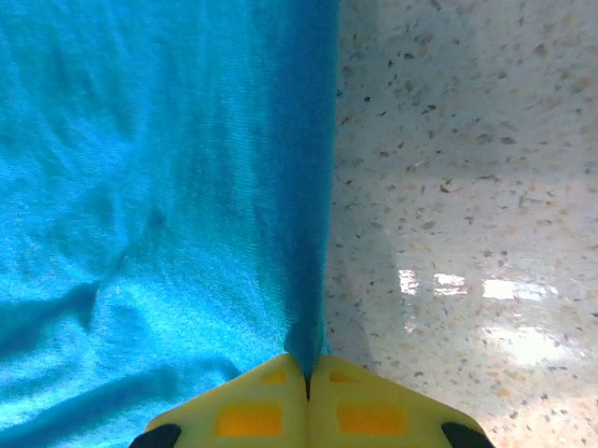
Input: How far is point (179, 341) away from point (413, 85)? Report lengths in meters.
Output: Roughly 0.126 meters.
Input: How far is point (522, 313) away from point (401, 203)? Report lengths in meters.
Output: Roughly 0.055 meters.
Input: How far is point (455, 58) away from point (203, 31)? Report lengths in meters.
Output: Roughly 0.073 meters.
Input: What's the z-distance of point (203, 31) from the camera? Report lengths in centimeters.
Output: About 12.5 centimeters.
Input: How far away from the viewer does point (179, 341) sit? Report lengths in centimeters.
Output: About 16.6 centimeters from the camera.
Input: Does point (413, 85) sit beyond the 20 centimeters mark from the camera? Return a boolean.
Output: False
